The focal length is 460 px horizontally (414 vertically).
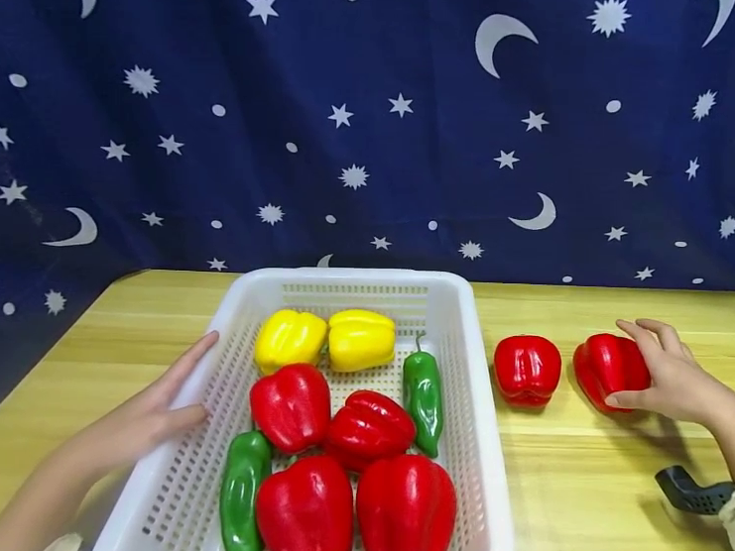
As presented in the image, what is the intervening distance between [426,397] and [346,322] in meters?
0.13

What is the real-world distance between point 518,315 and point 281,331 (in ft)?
1.09

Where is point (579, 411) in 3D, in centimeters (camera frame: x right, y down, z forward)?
(23.3, 16.7, 47.7)

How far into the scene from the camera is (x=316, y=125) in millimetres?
520

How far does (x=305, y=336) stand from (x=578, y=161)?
0.38 meters

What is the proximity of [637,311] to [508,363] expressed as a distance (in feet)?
0.91

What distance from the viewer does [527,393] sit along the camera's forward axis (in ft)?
1.51

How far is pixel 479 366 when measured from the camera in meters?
0.42

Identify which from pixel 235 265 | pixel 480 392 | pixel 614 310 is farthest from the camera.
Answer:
pixel 235 265

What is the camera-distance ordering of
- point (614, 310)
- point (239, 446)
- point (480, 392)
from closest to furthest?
point (480, 392) → point (239, 446) → point (614, 310)

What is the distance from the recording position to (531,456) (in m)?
0.44

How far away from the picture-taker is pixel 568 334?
581mm

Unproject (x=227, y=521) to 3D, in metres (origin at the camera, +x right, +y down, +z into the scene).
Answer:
(-0.110, 0.219, 0.388)

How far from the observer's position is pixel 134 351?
59.4 cm

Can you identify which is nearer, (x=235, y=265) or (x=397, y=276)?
(x=397, y=276)

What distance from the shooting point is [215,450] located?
0.43 meters

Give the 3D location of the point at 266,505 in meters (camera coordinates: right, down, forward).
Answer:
(-0.076, 0.195, 0.364)

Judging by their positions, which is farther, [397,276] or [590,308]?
[590,308]

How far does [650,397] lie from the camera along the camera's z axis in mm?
389

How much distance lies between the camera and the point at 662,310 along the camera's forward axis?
60.4 cm

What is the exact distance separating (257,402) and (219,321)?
0.10m

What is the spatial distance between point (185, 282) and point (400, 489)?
0.50m

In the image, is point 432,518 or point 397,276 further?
point 397,276
